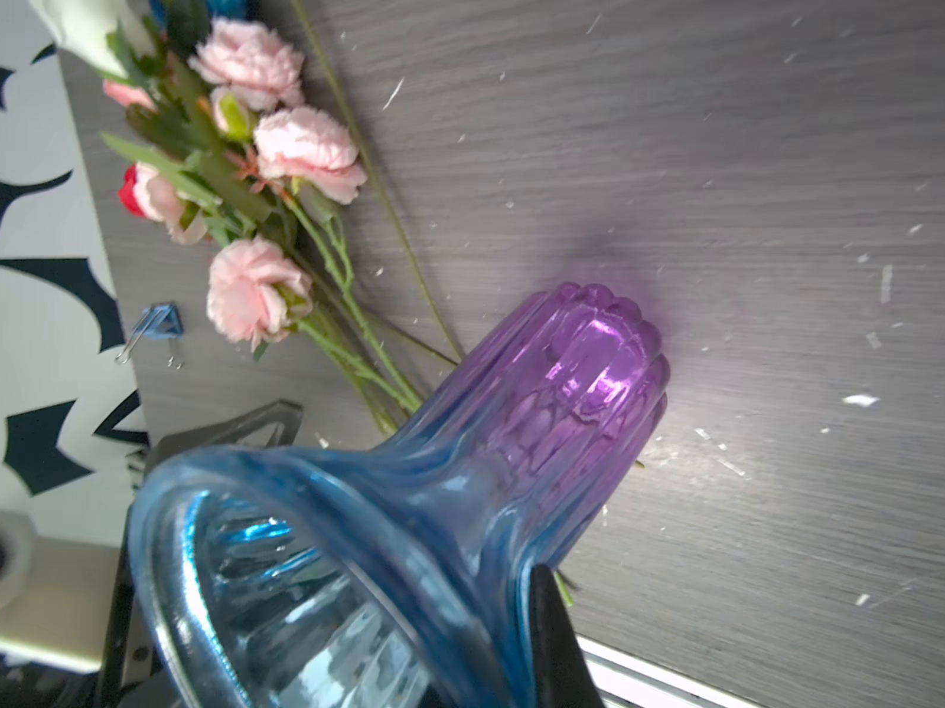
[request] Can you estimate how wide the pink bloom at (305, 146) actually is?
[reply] 46 mm
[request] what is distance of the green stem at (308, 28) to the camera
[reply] 290 mm
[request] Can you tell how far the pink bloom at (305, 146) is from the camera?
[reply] 254 mm
